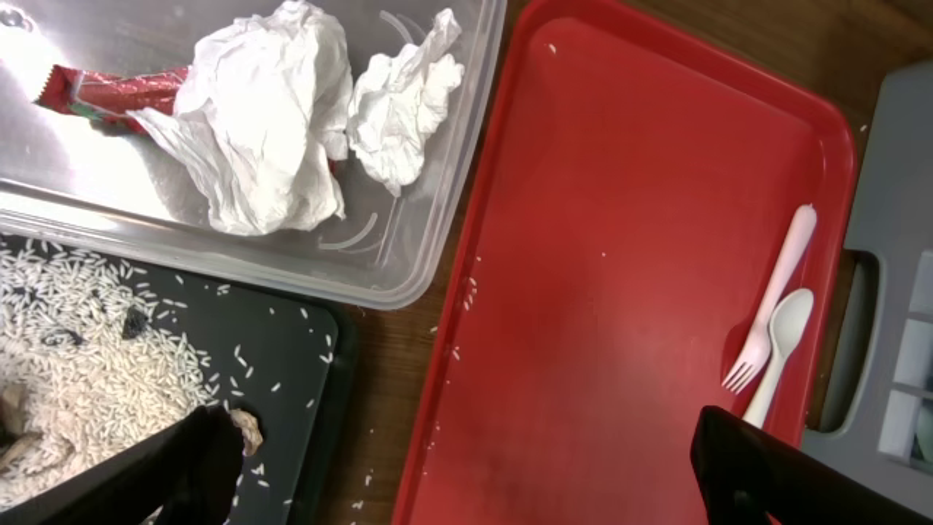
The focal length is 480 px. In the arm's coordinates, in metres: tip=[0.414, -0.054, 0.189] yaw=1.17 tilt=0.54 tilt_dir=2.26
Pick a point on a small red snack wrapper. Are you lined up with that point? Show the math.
Small red snack wrapper: pixel (95, 95)
Going straight down, the gripper lands at: (377, 324)
Gap right in the picture ≈ -0.138 m
Gap up in the picture ≈ 0.114 m
Picture right, in the arm's axes = (cos(yaw), sin(yaw)) = (cos(1.17), sin(1.17)) = (0.390, 0.921)
Picture up, in the arm's axes = (-sin(yaw), cos(yaw)) = (-0.921, 0.390)
Move = gap right × picture right + gap up × picture up = -0.138 × (0.390, 0.921) + 0.114 × (-0.921, 0.390) = (-0.159, -0.083) m
Target = tip + move = (0.414, -0.054) + (-0.159, -0.083) = (0.255, -0.137) m
Distance to move = √((-0.159)² + (-0.083)²) = 0.179 m
Lined up (within 0.02 m)? 0.179 ≥ 0.02, so no
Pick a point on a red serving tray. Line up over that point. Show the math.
Red serving tray: pixel (659, 153)
Going straight down, the gripper lands at: (377, 324)
Gap right in the picture ≈ 0.196 m
Gap up in the picture ≈ 0.119 m
Picture right, in the arm's axes = (cos(yaw), sin(yaw)) = (cos(1.17), sin(1.17)) = (0.390, 0.921)
Picture up, in the arm's axes = (-sin(yaw), cos(yaw)) = (-0.921, 0.390)
Move = gap right × picture right + gap up × picture up = 0.196 × (0.390, 0.921) + 0.119 × (-0.921, 0.390) = (-0.033, 0.227) m
Target = tip + move = (0.414, -0.054) + (-0.033, 0.227) = (0.381, 0.173) m
Distance to move = √((-0.033)² + 0.227²) = 0.229 m
Lined up before moving (within 0.02 m)? 0.229 ≥ 0.02, so no
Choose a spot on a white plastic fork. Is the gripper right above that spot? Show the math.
White plastic fork: pixel (755, 349)
Going straight down, the gripper lands at: (377, 324)
Gap right in the picture ≈ 0.278 m
Gap up in the picture ≈ -0.022 m
Picture right, in the arm's axes = (cos(yaw), sin(yaw)) = (cos(1.17), sin(1.17)) = (0.390, 0.921)
Picture up, in the arm's axes = (-sin(yaw), cos(yaw)) = (-0.921, 0.390)
Move = gap right × picture right + gap up × picture up = 0.278 × (0.390, 0.921) + (-0.022) × (-0.921, 0.390) = (0.129, 0.247) m
Target = tip + move = (0.414, -0.054) + (0.129, 0.247) = (0.543, 0.193) m
Distance to move = √(0.129² + 0.247²) = 0.279 m
Lined up (within 0.02 m)? 0.279 ≥ 0.02, so no
